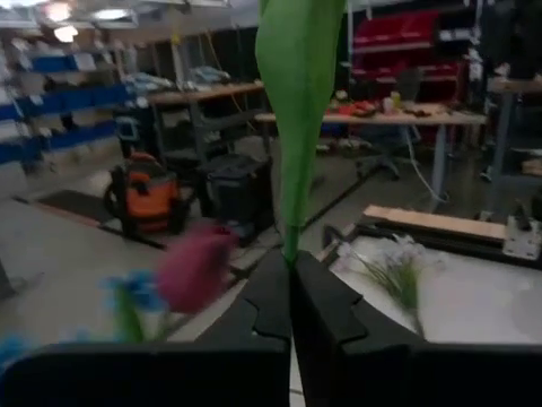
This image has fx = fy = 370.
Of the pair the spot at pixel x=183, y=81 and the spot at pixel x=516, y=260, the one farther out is the spot at pixel x=183, y=81.
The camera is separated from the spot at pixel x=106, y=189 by 3.11 m.
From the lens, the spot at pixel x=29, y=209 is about 3.89 m away.
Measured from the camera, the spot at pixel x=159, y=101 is 3.79 m away.
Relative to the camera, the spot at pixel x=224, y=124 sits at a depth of 3.96 m.
